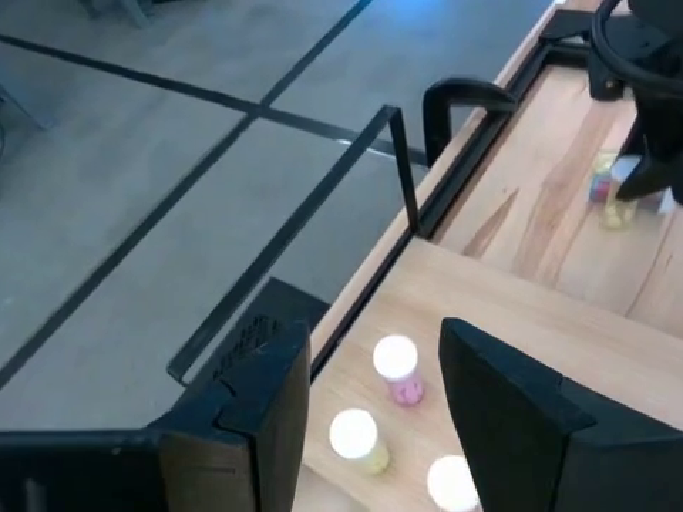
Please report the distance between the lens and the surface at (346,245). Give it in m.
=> 1.555 meters
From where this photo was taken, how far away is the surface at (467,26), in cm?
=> 216.5 centimeters
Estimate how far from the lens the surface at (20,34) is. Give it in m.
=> 3.365 meters
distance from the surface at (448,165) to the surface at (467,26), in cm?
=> 201.5 centimeters
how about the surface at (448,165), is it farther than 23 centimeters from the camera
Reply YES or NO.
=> YES
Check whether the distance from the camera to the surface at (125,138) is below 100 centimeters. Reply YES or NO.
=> NO
